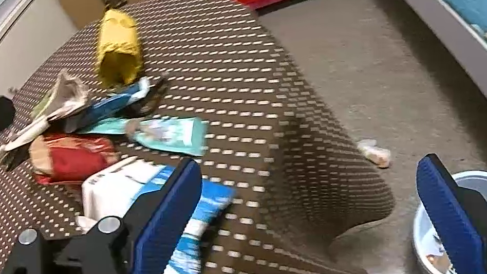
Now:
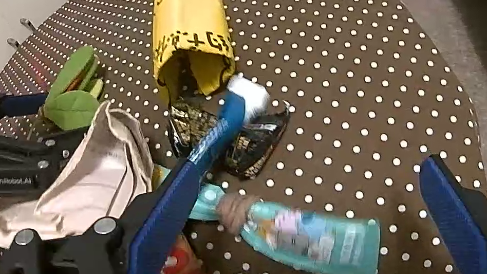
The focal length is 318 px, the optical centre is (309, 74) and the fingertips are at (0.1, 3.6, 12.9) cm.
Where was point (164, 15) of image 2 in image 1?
[100, 40]
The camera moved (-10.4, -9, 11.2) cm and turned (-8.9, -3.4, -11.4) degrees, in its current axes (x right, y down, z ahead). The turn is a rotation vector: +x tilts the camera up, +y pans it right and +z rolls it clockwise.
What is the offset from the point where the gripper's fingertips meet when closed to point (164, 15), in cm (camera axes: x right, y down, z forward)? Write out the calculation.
Same point in image 1: (100, 40)
Lens distortion: too large to triangulate
Depth ≈ 18.2 cm
Right of the camera ≈ -9.1 cm
Down from the camera ≈ -3.7 cm
Offset = (right, down, depth) - fingertips = (-9.1, -3.7, 18.2) - (0.1, 3.6, 12.9) = (-9.2, -7.3, 5.3) cm
Between the fingers? no
